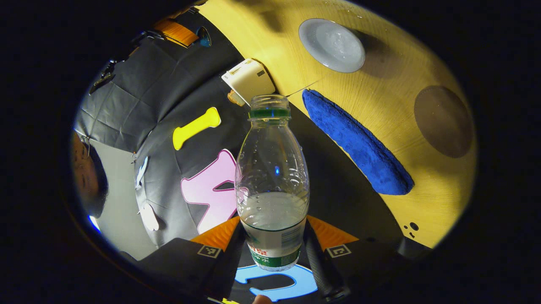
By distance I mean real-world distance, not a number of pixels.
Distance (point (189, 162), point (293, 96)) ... 53 centimetres.
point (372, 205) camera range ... 32 centimetres.
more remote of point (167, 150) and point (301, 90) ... Point (167, 150).
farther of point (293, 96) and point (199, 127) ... Point (199, 127).
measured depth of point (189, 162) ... 52 centimetres.
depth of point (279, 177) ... 9 centimetres.
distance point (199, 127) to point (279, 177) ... 65 centimetres.
